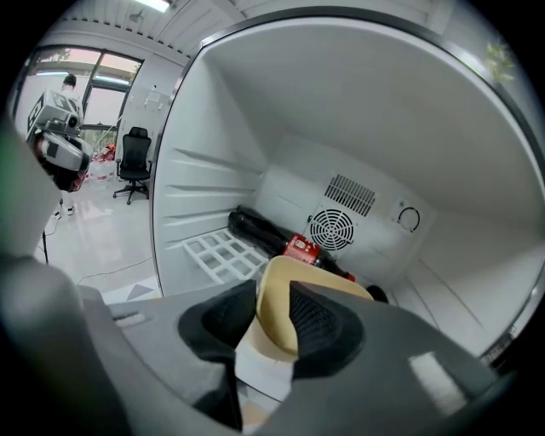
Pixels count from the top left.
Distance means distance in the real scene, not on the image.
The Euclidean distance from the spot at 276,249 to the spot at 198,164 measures 16.5cm.
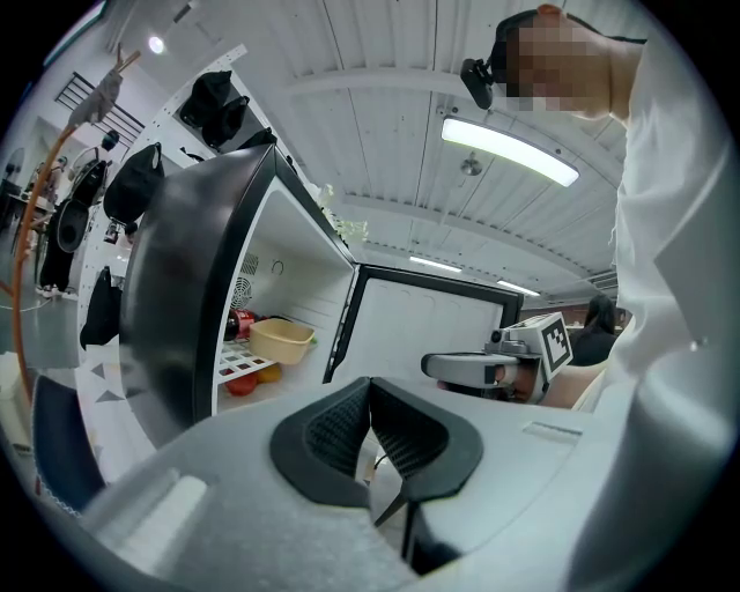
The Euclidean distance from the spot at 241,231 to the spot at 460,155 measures 225.8cm.
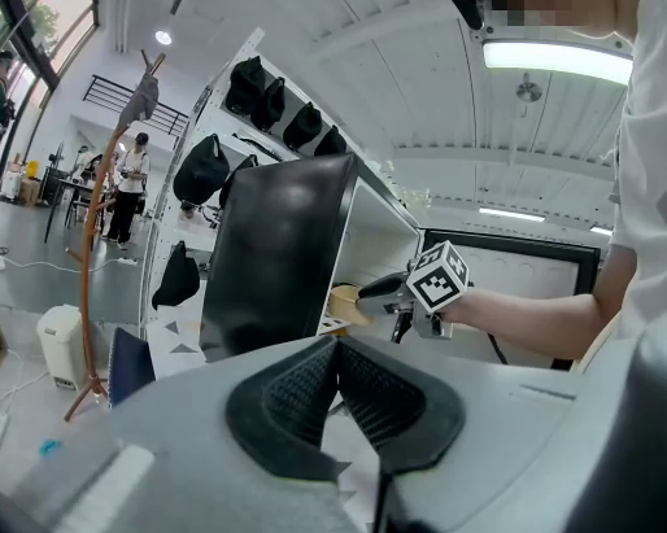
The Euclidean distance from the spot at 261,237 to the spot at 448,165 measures 341.2cm.
